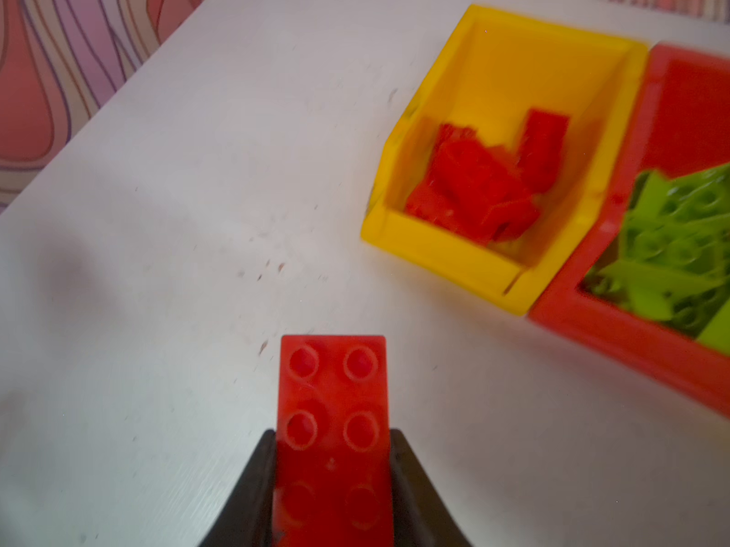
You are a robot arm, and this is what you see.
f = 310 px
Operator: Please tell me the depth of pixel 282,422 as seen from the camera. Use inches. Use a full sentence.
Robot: The estimated depth of pixel 282,422 from the camera is 3.2 inches.
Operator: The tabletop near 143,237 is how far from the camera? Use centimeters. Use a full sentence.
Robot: The z-distance from the camera to the tabletop near 143,237 is 26.7 centimeters.
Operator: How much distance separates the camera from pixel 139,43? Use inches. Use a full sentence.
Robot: From where the picture was taken, pixel 139,43 is about 15.4 inches away.
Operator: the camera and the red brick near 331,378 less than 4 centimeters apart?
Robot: No.
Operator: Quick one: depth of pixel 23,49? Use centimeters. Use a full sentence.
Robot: The depth of pixel 23,49 is 29.1 centimeters.
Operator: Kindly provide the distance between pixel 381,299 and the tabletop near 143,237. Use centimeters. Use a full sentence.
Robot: Going straight from pixel 381,299 to the tabletop near 143,237 covers 22.9 centimeters.
